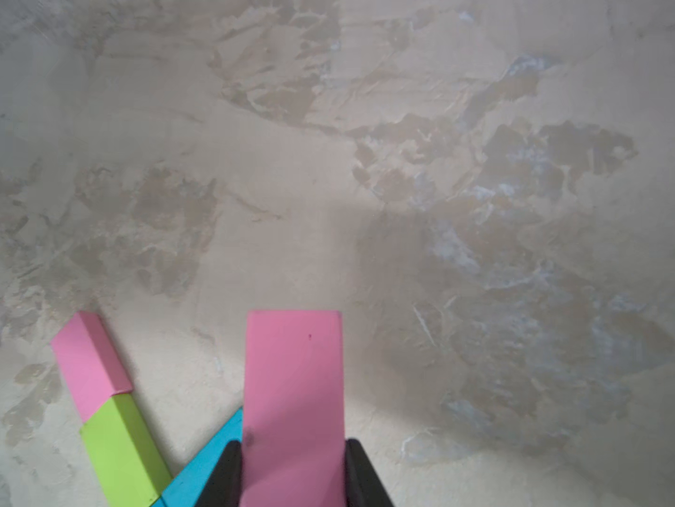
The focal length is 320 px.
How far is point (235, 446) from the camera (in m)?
0.090
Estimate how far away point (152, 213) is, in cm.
22.7
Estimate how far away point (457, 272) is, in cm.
15.8
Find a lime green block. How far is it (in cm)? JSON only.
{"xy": [131, 470], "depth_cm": 17.3}
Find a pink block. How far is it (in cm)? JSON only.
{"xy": [292, 496], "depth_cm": 9.0}
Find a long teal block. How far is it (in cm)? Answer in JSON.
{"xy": [182, 492], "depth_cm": 16.2}
